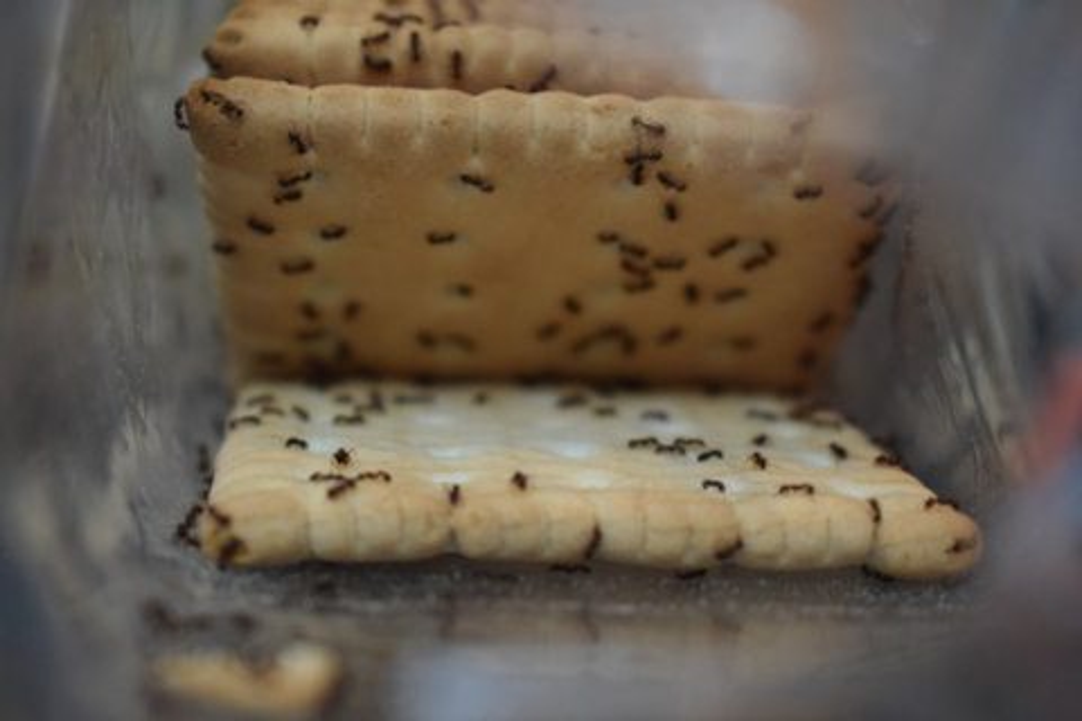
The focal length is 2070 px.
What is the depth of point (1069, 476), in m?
0.17
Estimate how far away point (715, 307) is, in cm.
19.2
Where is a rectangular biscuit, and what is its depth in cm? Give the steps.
Position in the image: (569, 483)
Opposite edges: (217, 463), (974, 530)
Size in the image = sqrt((974 - 217)^2 + (530 - 463)^2) = 760 px
Actual size ≈ 6.2 cm
Distance = focal length * actual size / size in the image = 2070 * 6.2 / 760 = 16.9 cm
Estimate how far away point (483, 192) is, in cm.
17.9
